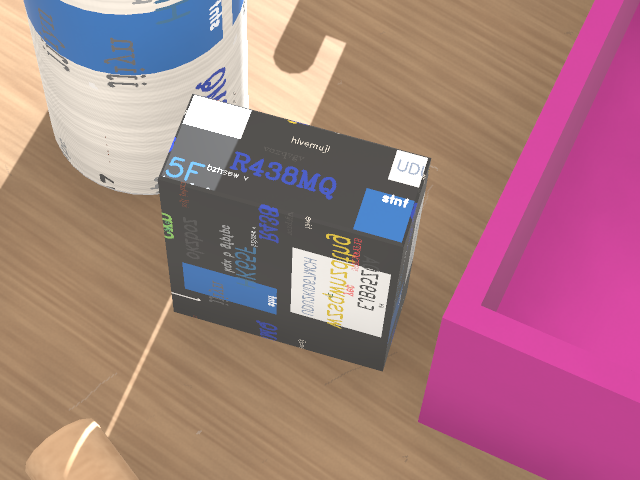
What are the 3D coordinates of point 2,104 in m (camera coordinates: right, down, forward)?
(-0.108, -0.046, 0.525)

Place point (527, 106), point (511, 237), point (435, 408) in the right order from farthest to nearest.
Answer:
point (527, 106) → point (435, 408) → point (511, 237)

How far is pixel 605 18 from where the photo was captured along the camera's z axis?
457 mm

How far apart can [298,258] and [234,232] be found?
0.019 metres

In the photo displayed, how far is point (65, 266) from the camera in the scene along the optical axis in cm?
49.6

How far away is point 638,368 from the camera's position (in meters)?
0.482

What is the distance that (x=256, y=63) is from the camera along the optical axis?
536mm

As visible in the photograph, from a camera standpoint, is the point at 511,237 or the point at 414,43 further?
the point at 414,43

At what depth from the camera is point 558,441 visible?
441 millimetres

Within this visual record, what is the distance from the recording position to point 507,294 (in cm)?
49.3

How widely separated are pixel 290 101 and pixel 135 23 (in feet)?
0.375

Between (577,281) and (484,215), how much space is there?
38 millimetres

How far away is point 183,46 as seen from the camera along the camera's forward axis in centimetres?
43.9

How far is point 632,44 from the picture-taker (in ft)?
1.774

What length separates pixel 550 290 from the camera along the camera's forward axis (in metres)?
0.494

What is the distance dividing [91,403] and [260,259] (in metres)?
0.078

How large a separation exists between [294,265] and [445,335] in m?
0.049

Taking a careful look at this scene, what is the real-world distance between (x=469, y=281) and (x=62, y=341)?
0.141m

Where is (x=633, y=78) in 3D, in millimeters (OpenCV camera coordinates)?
(108, -56, 534)

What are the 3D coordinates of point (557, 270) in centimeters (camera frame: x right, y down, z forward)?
(7.6, 1.0, 49.8)

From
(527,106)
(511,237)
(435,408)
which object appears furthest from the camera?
(527,106)

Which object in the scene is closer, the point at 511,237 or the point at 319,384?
the point at 511,237

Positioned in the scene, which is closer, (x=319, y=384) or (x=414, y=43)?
(x=319, y=384)
